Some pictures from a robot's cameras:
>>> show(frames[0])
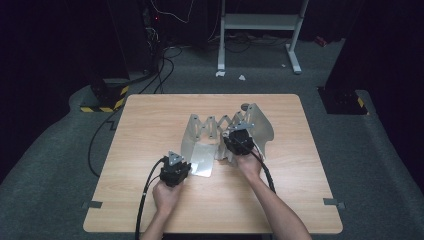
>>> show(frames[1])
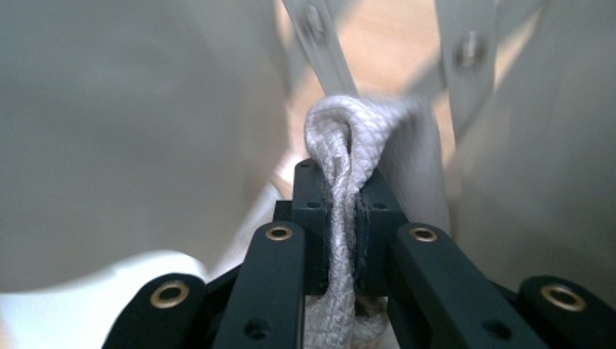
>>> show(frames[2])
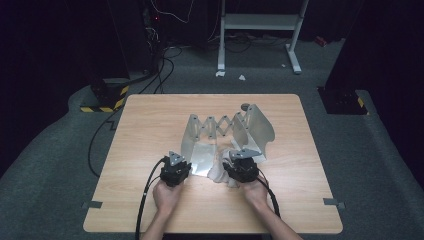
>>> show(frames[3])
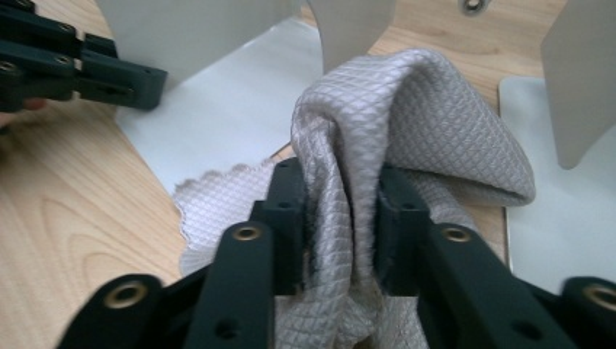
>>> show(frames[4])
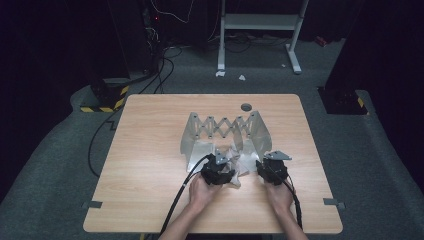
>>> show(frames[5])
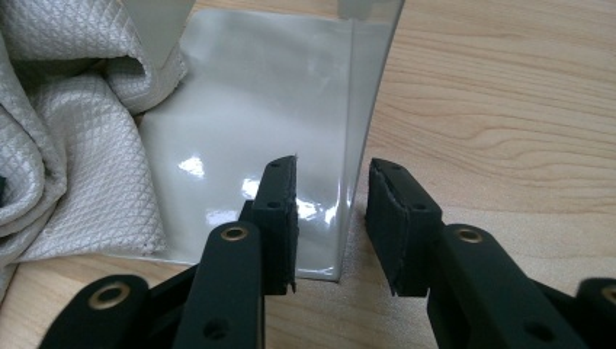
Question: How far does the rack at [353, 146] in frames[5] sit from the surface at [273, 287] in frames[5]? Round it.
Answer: 7 cm

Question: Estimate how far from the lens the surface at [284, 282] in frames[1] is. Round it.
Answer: 6 cm

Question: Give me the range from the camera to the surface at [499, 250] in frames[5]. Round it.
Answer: 6 cm

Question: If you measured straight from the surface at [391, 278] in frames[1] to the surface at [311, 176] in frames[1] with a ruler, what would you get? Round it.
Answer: 4 cm

